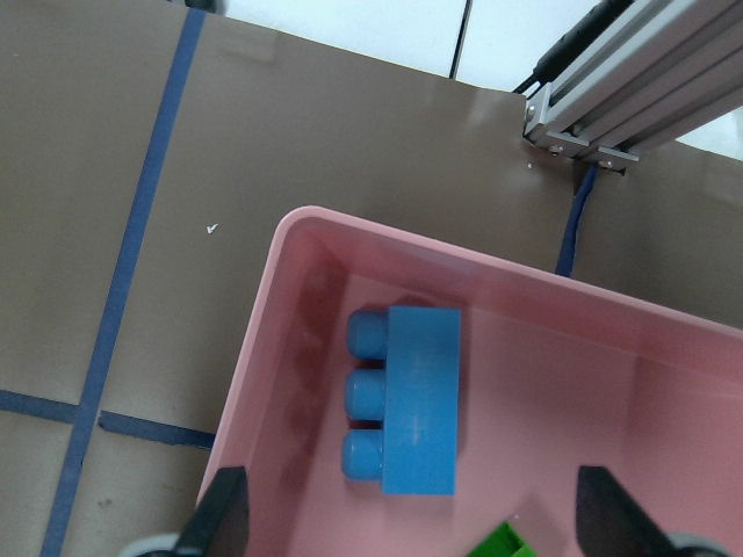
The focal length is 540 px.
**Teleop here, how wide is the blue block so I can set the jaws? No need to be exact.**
58 millimetres

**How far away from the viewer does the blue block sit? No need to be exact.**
275 millimetres

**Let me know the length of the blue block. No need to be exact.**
94 millimetres

